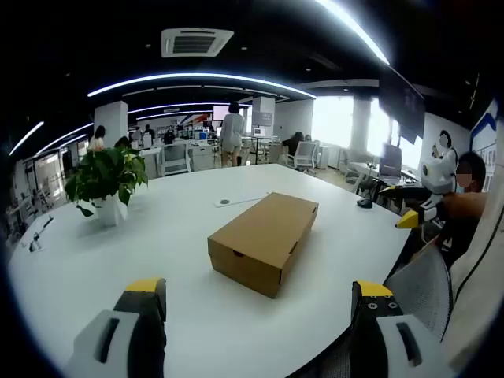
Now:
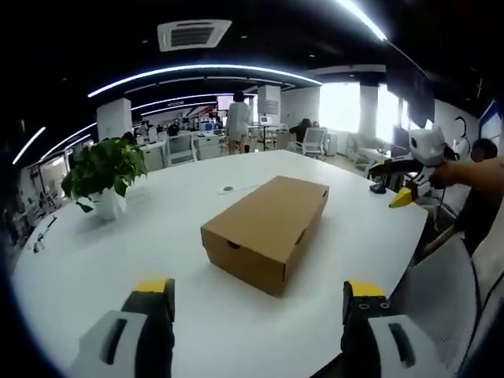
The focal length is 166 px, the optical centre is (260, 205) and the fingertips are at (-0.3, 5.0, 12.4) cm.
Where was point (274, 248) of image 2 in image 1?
[272, 256]
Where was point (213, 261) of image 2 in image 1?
[216, 268]
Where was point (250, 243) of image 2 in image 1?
[251, 252]
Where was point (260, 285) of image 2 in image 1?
[258, 288]
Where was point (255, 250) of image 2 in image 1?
[256, 258]
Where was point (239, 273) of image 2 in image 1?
[239, 278]
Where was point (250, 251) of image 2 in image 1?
[251, 259]
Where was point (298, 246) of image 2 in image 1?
[292, 255]
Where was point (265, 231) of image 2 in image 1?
[264, 242]
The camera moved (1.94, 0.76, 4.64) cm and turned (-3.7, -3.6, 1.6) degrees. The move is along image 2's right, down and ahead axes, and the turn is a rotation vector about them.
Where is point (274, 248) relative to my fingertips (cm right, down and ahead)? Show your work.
In image 1: (272, 256)
Lens distortion: small
With the camera's turn undone = (272, 256) rotated by (3.7, 3.6, -1.6) degrees = (284, 244)
Parallax in x = 284 - 274 = 10 px
Pixels from centre = 284 - 260 = 24 px
Depth = (focal length * move right - pixels from centre * move ahead) / parallax = (166 * 1.94 - 24 * 4.64) / 10 = (322.04 - 111.36) / 10 = 210.68 / 10 = 21.1 cm
Right of the camera ~ 1.9 cm
Down from the camera ~ 5.6 cm
Offset = (right, down, depth) - fingertips = (1.9, 5.6, 21.1) - (-0.3, 5.0, 12.4) = (2.2, 0.6, 8.7) cm
Between the fingers? no
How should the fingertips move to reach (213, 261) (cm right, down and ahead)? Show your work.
In image 1: (216, 268)
Lens distortion: small
With the camera's turn undone = (216, 268) rotated by (3.7, 3.6, -1.6) degrees = (229, 256)
Parallax in x = 229 - 213 = 16 px
Pixels from centre = 229 - 260 = -31 px
Depth = (focal length * move right - pixels from centre * move ahead) / parallax = (166 * 1.94 - (-31) * 4.64) / 16 = (322.04 - (-143.84)) / 16 = 465.88 / 16 = 29.1 cm
Right of the camera ~ -8.8 cm
Down from the camera ~ 10.4 cm
Offset = (right, down, depth) - fingertips = (-8.8, 10.4, 29.1) - (-0.3, 5.0, 12.4) = (-8.5, 5.4, 16.7) cm
Between the fingers? no
